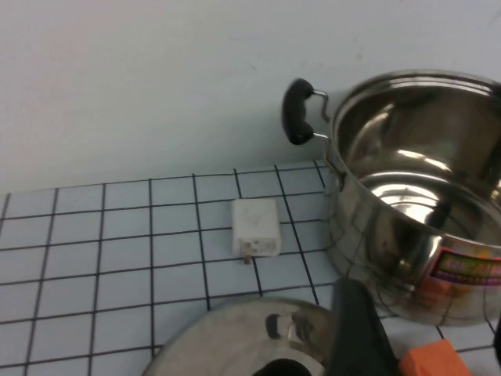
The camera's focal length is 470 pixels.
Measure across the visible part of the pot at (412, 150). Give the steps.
Physical size ≈ 23.1 cm
Edge pixels: (391, 74), (391, 312)
Size in the image = 312 - 74 = 238 px
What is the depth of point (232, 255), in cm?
46.7
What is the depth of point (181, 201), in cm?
52.3
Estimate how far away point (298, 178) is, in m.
0.564
